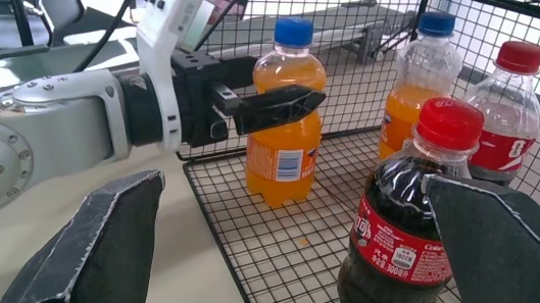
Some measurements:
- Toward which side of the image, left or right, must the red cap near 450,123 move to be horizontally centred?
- Left.
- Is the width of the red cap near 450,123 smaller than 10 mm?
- No.
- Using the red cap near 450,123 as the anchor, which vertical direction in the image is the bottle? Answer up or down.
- Down.
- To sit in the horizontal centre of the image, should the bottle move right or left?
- Left.
